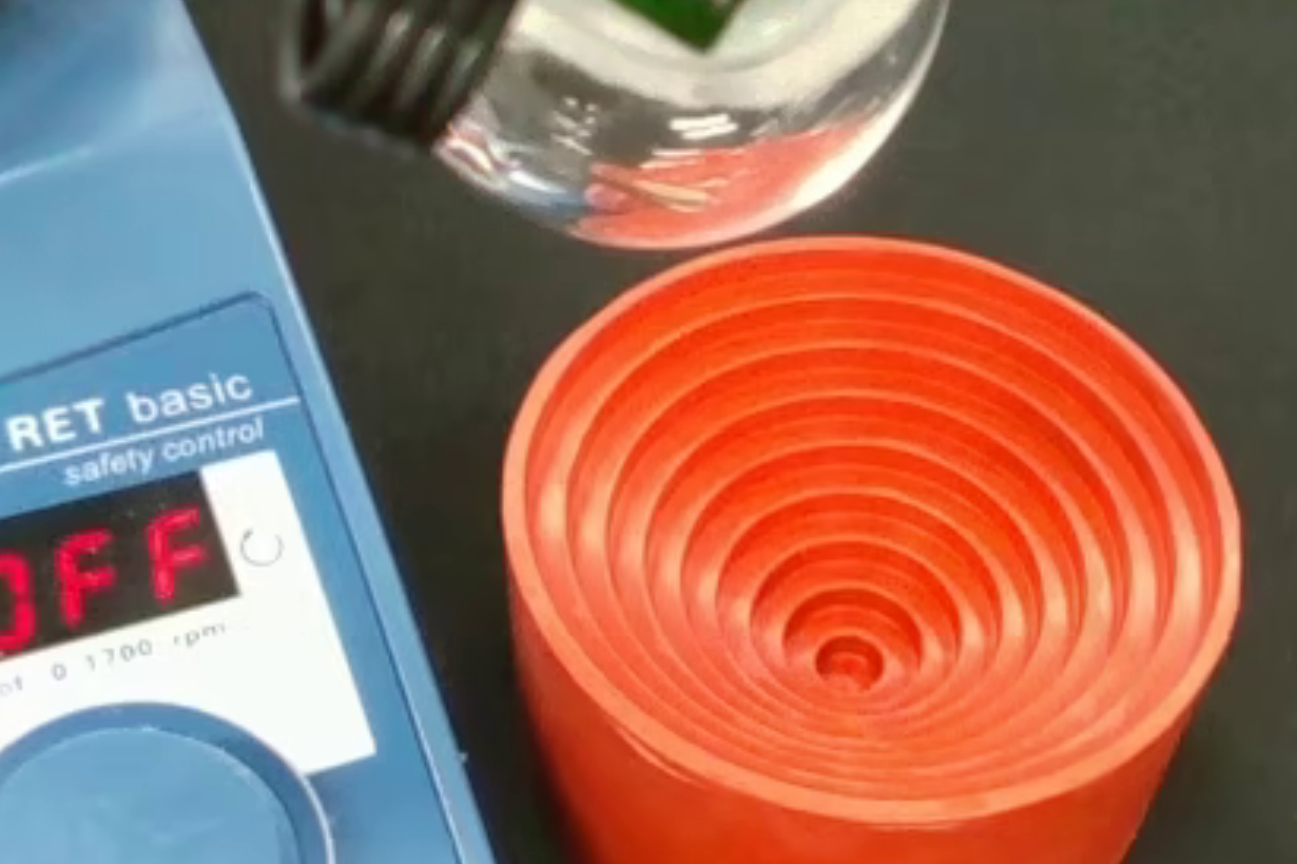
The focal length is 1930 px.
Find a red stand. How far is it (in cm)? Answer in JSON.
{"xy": [862, 606], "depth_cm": 28.3}
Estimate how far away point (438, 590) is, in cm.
28.6
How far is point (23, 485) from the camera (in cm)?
22.6
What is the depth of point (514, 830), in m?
0.27
